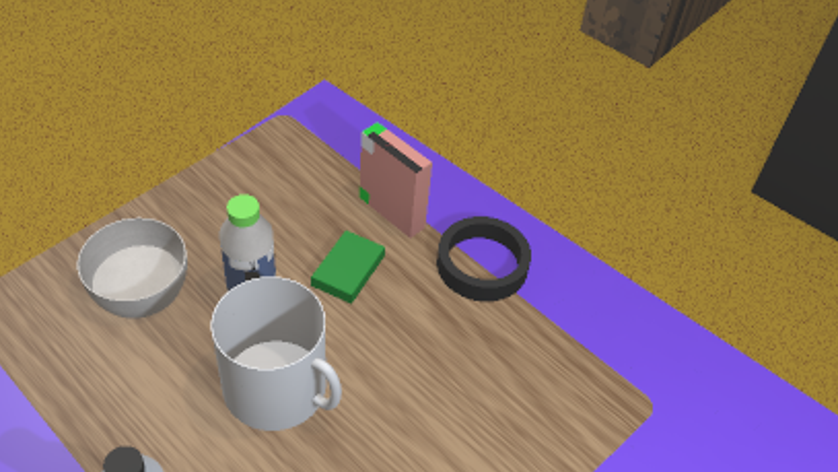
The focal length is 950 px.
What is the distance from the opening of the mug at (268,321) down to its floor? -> approx. 4 inches
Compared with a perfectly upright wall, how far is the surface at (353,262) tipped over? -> approx. 90 degrees
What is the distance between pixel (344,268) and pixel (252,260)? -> approx. 4 inches
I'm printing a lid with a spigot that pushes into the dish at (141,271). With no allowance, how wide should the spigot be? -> approx. 4 inches
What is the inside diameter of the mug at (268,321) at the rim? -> approx. 4 inches
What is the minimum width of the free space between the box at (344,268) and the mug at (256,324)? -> approx. 3 inches
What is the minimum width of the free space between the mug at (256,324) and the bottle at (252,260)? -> approx. 2 inches
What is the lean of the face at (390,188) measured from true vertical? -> approx. 0 degrees
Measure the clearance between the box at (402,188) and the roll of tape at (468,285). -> approx. 1 inch
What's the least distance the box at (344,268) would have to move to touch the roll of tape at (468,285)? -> approx. 2 inches
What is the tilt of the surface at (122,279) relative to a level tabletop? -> approx. 0 degrees
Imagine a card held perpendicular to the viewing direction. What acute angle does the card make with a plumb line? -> approx. 49 degrees
